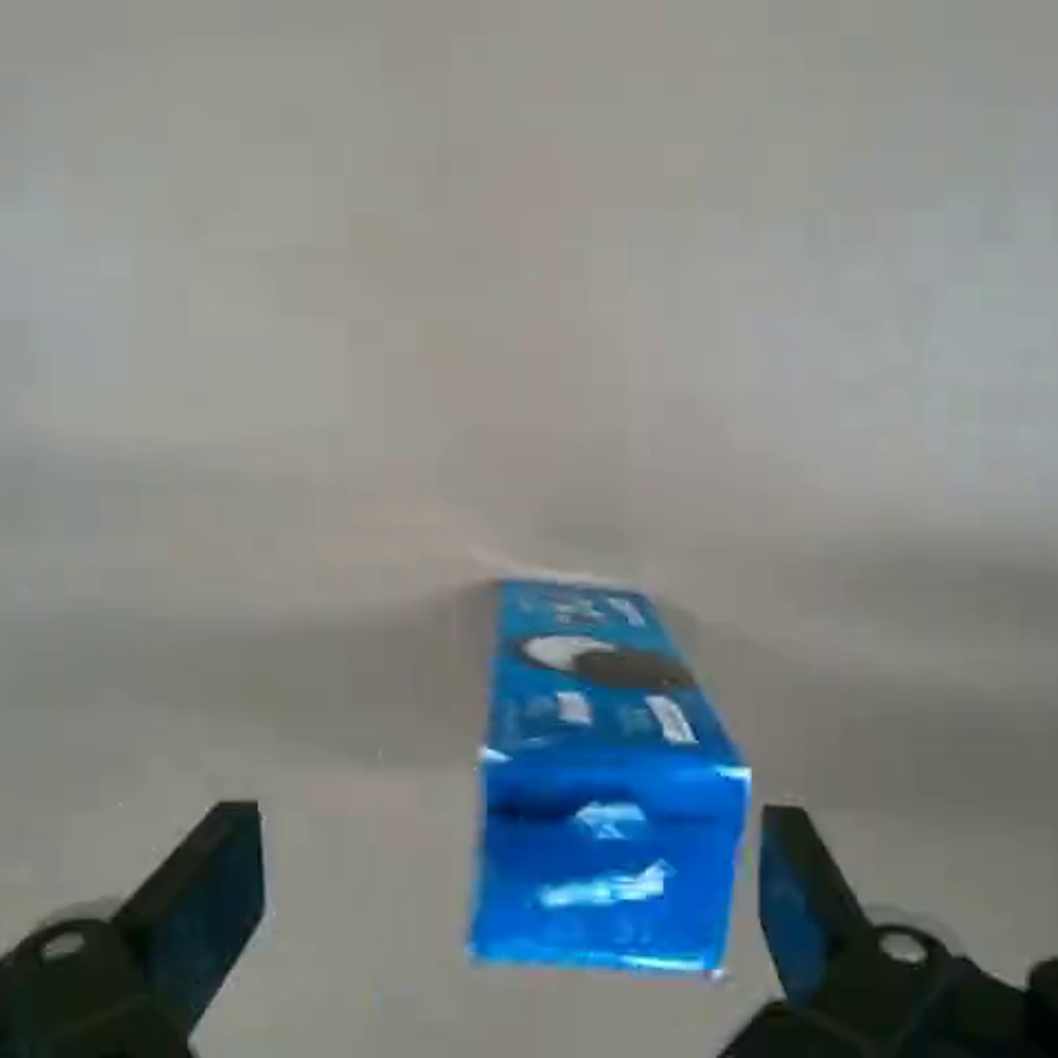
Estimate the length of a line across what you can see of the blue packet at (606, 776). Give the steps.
Real span ≈ 5.7 cm
Endpoints: (482, 768), (748, 786)
Apparent span = √((748 - 482)² + (786 - 768)²) = 267 px
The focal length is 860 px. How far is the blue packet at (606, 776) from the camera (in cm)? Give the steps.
Distance = focal length · real span / apparent span = 860 · 5.7 / 267 = 18.4 cm
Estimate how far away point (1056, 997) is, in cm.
8.8
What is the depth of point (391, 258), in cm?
34.5
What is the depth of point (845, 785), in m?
0.385
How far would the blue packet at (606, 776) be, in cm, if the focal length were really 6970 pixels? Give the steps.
Distance = focal length · real span / apparent span = 6970 · 5.7 / 267 = 148.8 cm
